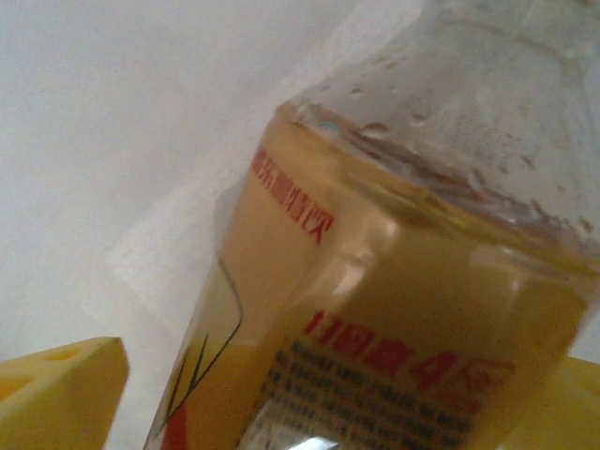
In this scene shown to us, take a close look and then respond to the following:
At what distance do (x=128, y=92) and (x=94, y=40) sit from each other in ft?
0.06

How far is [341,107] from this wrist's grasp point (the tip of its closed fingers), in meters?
0.07

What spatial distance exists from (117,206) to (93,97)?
3.5 centimetres

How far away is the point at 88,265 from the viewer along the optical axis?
13.4 centimetres

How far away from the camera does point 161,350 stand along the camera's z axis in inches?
5.51

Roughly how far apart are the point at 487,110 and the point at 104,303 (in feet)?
0.47

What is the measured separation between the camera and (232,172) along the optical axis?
0.368 feet

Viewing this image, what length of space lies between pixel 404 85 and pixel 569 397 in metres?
0.08

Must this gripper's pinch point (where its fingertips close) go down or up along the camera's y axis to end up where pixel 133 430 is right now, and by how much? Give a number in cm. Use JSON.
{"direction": "down", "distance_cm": 5.5}

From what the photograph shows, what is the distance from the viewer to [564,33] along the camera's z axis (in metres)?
0.09

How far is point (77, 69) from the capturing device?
11.1 centimetres

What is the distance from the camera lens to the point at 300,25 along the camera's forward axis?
9.6 cm

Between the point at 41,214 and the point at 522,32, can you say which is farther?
the point at 41,214

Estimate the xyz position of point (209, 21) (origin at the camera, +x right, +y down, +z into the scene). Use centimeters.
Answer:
(-2.4, -5.6, 10.0)

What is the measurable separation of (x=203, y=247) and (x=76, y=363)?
0.05m

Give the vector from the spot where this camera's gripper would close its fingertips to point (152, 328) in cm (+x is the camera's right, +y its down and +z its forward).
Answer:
(-5.6, 0.5, 4.3)

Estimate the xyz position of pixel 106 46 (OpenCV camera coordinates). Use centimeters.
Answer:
(-5.7, -5.3, 10.7)

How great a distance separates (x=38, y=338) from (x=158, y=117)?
0.363ft

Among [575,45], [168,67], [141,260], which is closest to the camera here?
[575,45]

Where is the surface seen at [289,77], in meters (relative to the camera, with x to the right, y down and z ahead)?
(-0.002, -0.040, 0.100)

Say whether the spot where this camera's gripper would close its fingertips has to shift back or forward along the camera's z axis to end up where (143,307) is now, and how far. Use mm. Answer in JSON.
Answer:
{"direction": "forward", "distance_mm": 41}

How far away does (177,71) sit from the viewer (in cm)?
10.6

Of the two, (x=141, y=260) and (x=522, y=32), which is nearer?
(x=522, y=32)

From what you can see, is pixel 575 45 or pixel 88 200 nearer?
pixel 575 45

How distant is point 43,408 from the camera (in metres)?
0.07

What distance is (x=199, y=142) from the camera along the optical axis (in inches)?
4.38

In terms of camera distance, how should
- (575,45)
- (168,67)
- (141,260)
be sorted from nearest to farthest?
1. (575,45)
2. (168,67)
3. (141,260)
